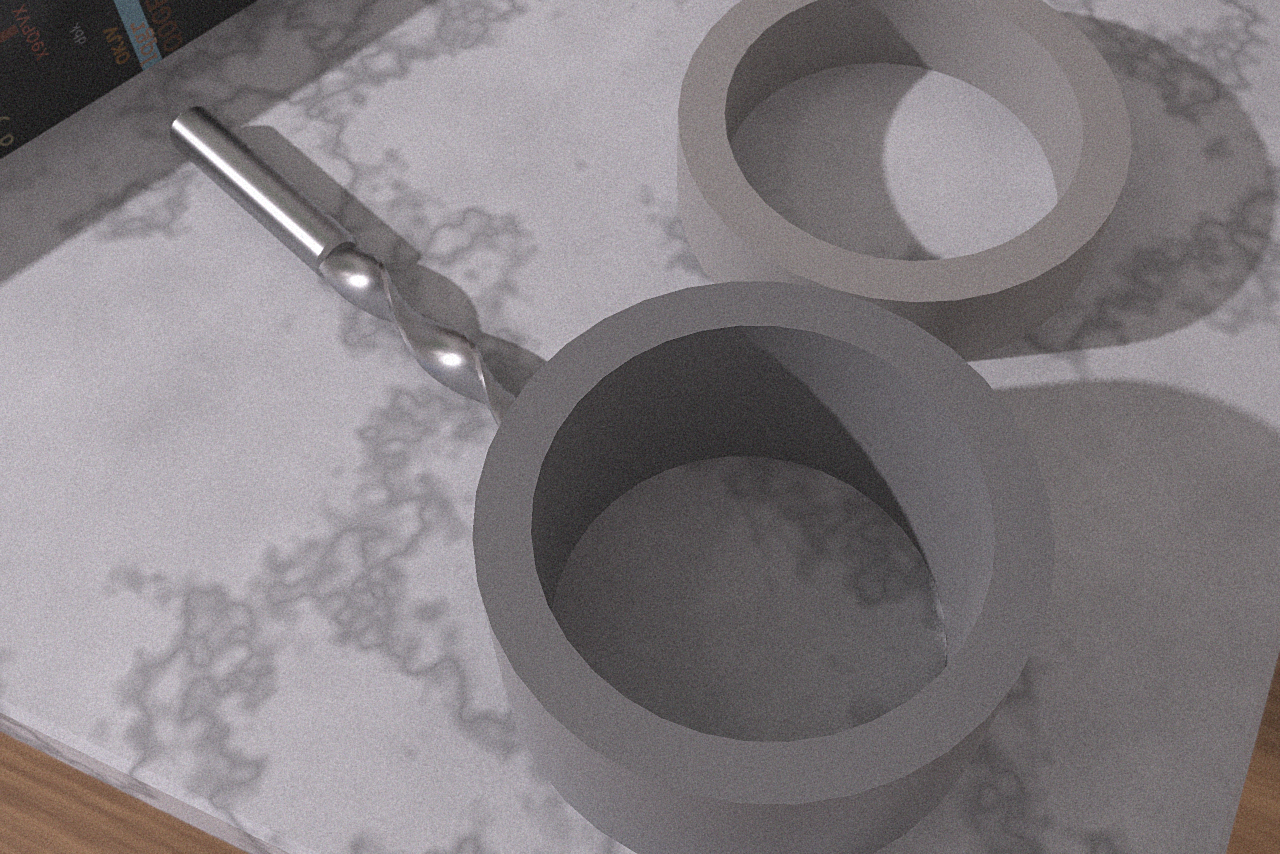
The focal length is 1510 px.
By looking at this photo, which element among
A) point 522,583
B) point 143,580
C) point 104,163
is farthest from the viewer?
point 104,163

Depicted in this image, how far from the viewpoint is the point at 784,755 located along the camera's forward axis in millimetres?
228

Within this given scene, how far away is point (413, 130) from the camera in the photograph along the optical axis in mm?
353

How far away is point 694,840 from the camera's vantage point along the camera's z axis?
24.8cm

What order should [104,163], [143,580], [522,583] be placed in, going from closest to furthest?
1. [522,583]
2. [143,580]
3. [104,163]

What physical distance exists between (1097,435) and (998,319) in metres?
0.031

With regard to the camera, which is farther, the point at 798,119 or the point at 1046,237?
the point at 798,119

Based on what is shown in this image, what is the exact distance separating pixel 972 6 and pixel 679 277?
0.298 ft

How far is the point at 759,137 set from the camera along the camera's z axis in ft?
1.150

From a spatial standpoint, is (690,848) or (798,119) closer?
(690,848)

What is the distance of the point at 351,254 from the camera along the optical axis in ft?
1.067

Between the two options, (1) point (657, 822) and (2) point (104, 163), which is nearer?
(1) point (657, 822)

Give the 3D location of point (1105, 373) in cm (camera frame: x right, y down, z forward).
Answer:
(9.8, -1.1, 31.7)

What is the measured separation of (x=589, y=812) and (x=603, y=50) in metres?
0.187

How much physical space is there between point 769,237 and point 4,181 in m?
0.178

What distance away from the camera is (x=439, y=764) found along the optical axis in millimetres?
277

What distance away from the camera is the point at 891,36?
354 millimetres

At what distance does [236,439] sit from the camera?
0.312 metres

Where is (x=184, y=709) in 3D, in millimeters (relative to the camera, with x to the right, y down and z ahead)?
(-85, 53, 283)

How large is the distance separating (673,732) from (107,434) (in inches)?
5.87

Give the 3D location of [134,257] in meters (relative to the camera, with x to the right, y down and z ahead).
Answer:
(-0.112, -0.038, 0.336)

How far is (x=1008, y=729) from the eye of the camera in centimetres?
27.9

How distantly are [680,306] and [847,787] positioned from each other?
0.296ft
